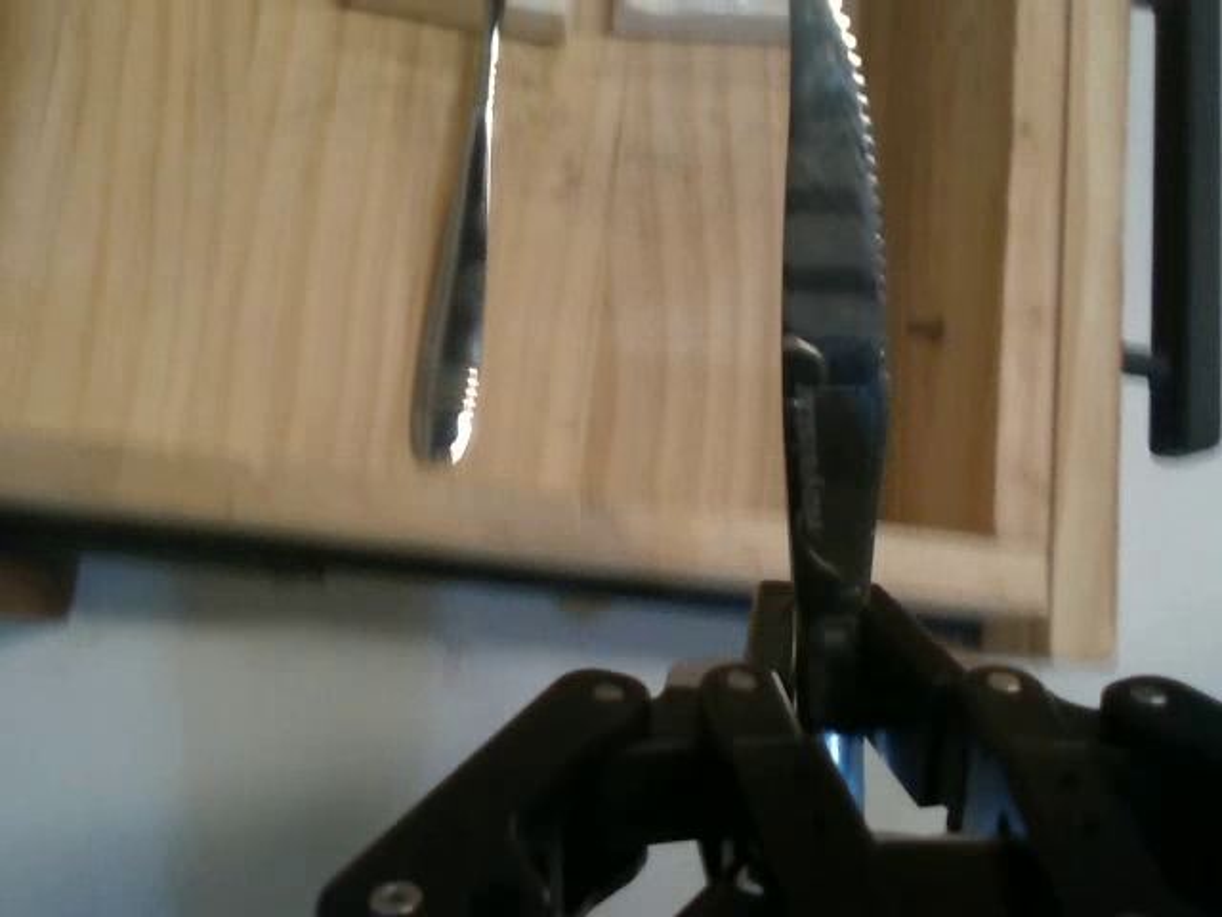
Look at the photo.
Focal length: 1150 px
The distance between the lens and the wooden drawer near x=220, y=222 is 37.7 cm.
